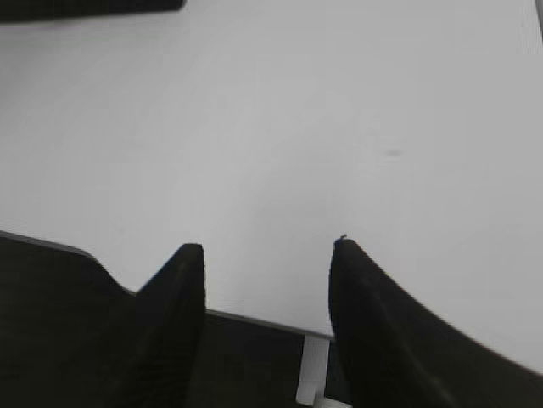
How far into the scene is point [472, 144], counting from the camera, in centimeters? Answer: The depth is 40.4 cm.
Which is further into the scene, point [372, 162] or point [353, 358]? Answer: Point [372, 162] is more distant.
Ranking point [75, 164] and point [525, 97] by distance from the camera, which comes out farther? Answer: It's point [525, 97].
